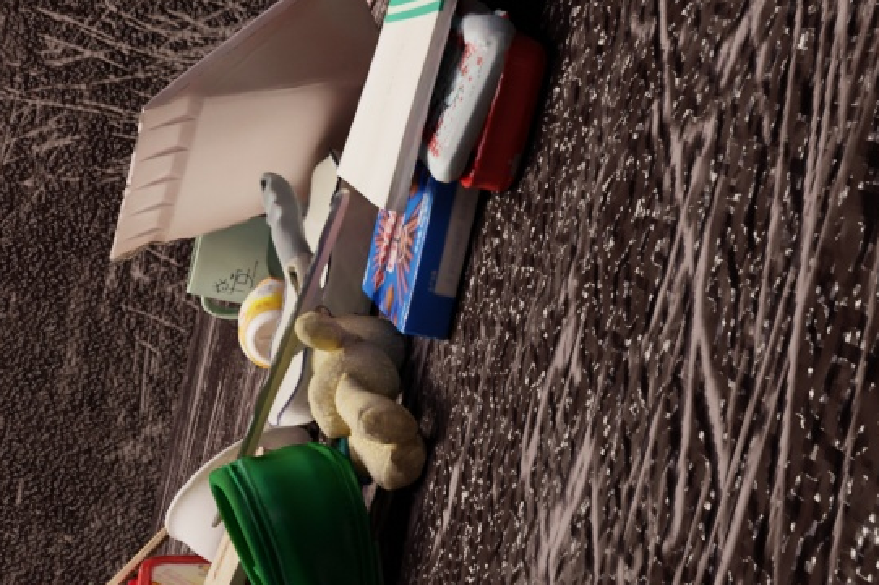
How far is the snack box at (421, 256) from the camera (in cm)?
82.2
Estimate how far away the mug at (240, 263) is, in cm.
138.8
